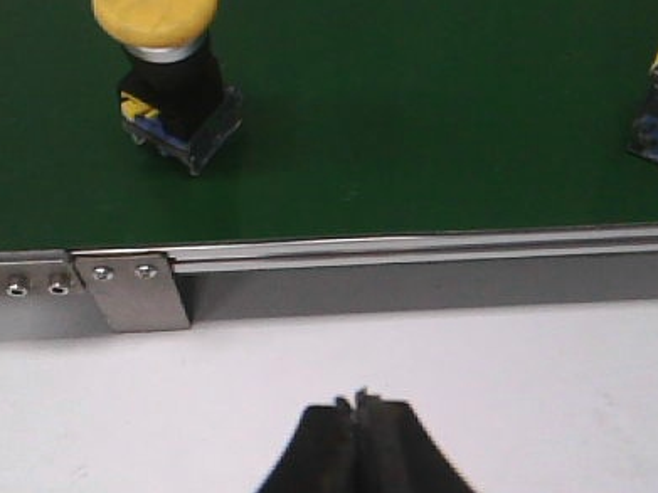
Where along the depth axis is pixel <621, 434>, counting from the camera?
It's about 34.2 cm away.
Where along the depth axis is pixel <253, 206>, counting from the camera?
It's about 31.1 cm away.
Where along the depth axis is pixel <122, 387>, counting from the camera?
It's about 35.1 cm away.
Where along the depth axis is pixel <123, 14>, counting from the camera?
It's about 25.9 cm away.
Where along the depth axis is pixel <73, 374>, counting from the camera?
It's about 35.3 cm away.
